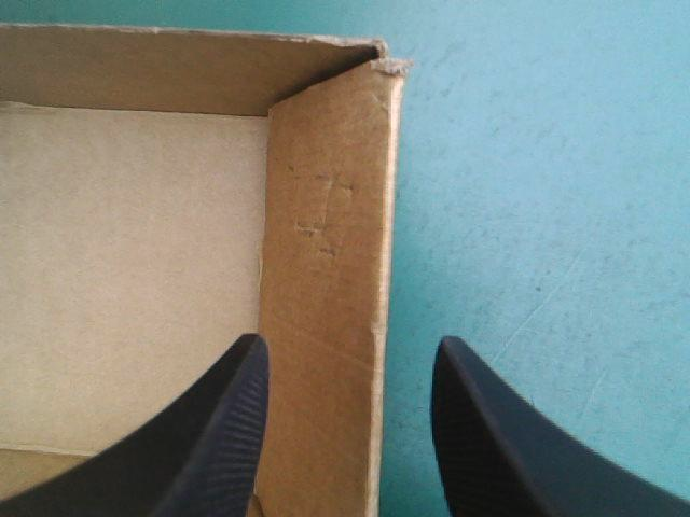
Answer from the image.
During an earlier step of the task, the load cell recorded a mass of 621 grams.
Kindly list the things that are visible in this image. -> The image shows a brown cardboard box, a blue-green surface and two dark gripper fingers.
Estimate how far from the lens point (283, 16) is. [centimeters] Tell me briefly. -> In camera coordinates, point (283, 16) has a depth of 25.7 cm.
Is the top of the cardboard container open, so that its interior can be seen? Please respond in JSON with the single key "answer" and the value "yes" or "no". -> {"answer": "yes"}
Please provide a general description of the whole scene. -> An open cardboard box with an empty visible interior rests on a blue-green surface that shows some scuffs and scratches. Two dark gripper fingers extend into view from the bottom of the image, one over the box and the other over the surface beside it.
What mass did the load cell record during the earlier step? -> The load cell recorded a mass of 621 grams.
